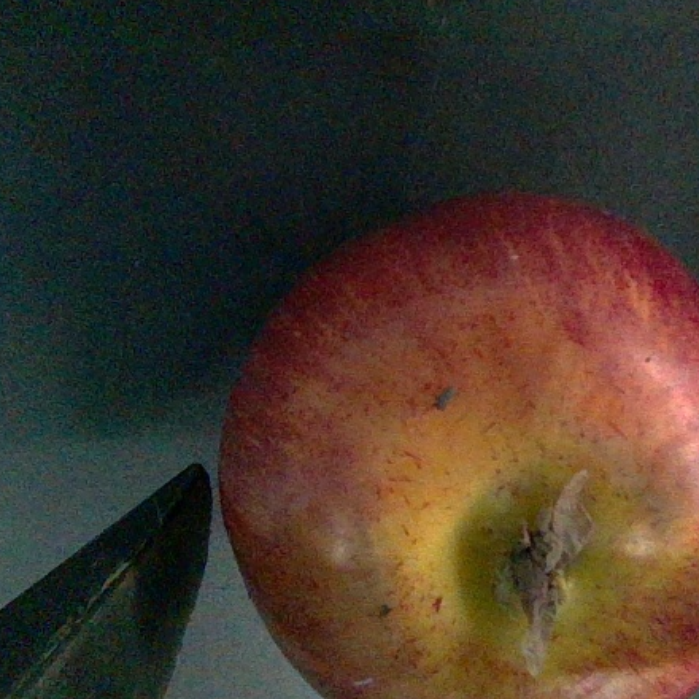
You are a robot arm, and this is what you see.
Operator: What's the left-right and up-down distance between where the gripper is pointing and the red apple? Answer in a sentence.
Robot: Before approaching the red apple, the arm must first move 0.0cm right and 2.9cm up.
